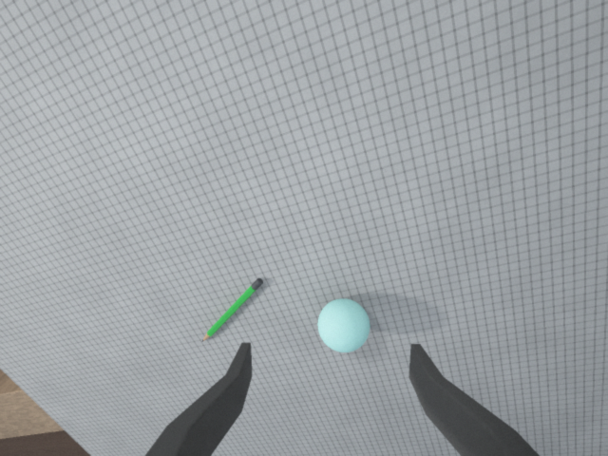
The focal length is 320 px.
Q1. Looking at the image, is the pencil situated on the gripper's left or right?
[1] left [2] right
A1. 1

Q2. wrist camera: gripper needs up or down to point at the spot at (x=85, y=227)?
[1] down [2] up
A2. 2

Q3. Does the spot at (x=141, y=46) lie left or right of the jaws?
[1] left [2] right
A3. 1

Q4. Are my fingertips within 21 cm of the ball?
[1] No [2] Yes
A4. 2

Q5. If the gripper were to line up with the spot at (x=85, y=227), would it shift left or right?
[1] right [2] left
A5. 2

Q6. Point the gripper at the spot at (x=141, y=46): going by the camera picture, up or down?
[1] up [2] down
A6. 1

